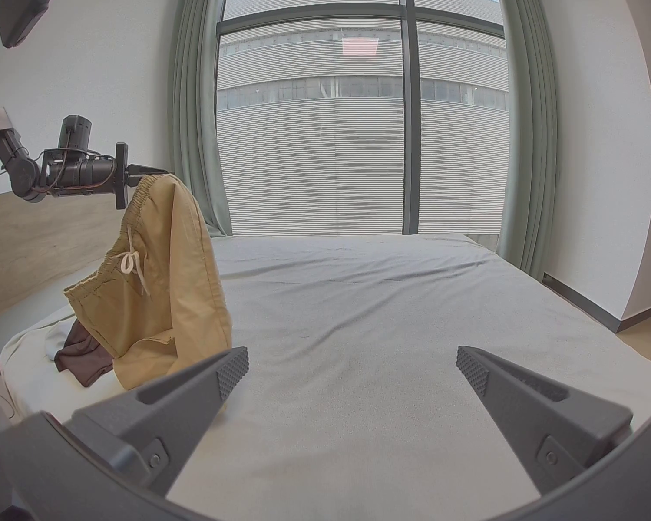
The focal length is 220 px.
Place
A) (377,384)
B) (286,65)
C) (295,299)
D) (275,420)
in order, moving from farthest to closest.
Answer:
(286,65) → (295,299) → (377,384) → (275,420)

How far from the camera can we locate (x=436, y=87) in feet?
3.62

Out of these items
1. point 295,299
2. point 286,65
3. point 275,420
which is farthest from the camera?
point 286,65

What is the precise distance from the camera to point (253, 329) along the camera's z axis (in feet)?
1.97

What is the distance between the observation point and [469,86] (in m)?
1.06

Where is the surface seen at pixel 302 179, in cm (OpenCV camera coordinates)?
(-16.7, -56.1, 150.3)

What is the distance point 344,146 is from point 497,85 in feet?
4.06

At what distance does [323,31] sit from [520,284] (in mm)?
1929

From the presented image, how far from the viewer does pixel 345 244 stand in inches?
50.50

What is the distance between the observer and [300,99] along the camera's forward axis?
1.31 meters

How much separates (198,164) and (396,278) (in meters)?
1.43

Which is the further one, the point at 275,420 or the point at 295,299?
the point at 295,299

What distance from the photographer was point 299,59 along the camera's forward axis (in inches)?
47.22

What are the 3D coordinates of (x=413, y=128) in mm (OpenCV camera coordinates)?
(545, -826, 1198)

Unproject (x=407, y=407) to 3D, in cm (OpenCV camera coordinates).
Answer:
(13.6, 26.2, 34.5)

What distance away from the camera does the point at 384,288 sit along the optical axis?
76.7 centimetres

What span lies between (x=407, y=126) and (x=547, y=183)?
108.9 cm

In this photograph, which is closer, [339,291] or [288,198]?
[339,291]

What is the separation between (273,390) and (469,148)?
65.78 inches

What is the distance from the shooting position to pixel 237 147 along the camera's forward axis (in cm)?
144.5

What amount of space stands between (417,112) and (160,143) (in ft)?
5.67

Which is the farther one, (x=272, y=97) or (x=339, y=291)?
(x=272, y=97)

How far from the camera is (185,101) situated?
45.81 inches
